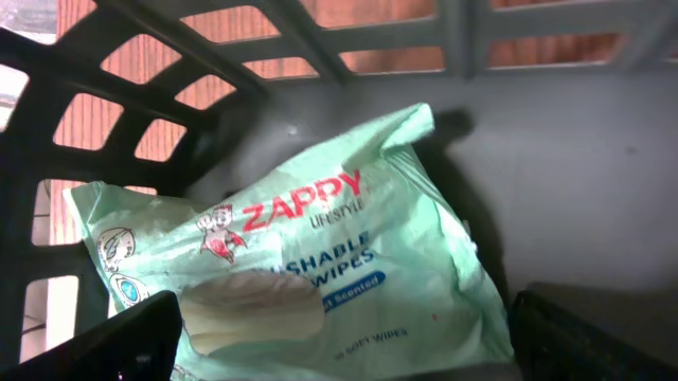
| three-part fingertip move to the pale green packet at <344, 220> | 0 cm to the right; 3 cm up; 0 cm forward |
